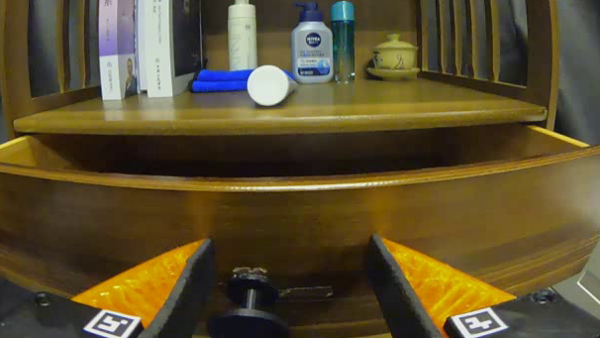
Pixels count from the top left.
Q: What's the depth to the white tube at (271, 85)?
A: 10.5 inches.
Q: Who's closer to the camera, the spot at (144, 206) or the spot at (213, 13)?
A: The spot at (144, 206).
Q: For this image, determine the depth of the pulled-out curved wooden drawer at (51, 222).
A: 5.5 inches.
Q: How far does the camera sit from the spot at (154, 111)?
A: 11.0 inches.
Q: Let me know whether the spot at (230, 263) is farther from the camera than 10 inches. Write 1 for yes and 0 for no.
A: 0
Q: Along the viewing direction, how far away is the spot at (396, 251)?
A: 5.2 inches.
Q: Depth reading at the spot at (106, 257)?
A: 5.8 inches.
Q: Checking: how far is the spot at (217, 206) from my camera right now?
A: 5.4 inches.
